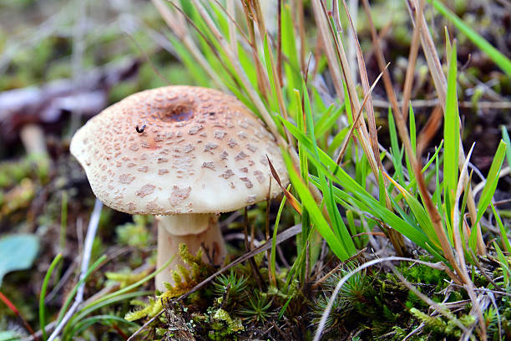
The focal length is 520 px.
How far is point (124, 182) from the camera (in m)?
0.217
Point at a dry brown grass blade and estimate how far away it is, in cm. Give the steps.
Pixel: (356, 119)
Endpoints: (336, 162), (388, 63)
Apparent size = √((388 − 336)² + (162 − 63)²) = 112 px
Physical size ≈ 4.5 cm
Distance from the camera = focal length × physical size / apparent size = 520 × 4.5 / 112 = 20.9 cm
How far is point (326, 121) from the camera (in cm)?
24.3
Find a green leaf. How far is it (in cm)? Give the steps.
Pixel: (452, 134)
Endpoints: (448, 207), (455, 43)
Apparent size = √((455 − 448)² + (207 − 43)²) = 164 px
Physical size ≈ 5.9 cm
Distance from the camera = focal length × physical size / apparent size = 520 × 5.9 / 164 = 18.7 cm
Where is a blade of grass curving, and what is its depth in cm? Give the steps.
Pixel: (323, 181)
Endpoints: (301, 84), (350, 255)
Apparent size = √((350 − 301)² + (255 − 84)²) = 178 px
Physical size ≈ 6.9 cm
Distance from the camera = focal length × physical size / apparent size = 520 × 6.9 / 178 = 20.2 cm
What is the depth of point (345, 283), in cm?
20.6
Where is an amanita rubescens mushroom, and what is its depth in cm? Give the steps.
Pixel: (179, 163)
Endpoints: (72, 145), (284, 181)
Apparent size = √((284 − 72)² + (181 − 145)²) = 215 px
Physical size ≈ 9.5 cm
Distance from the camera = focal length × physical size / apparent size = 520 × 9.5 / 215 = 23.0 cm
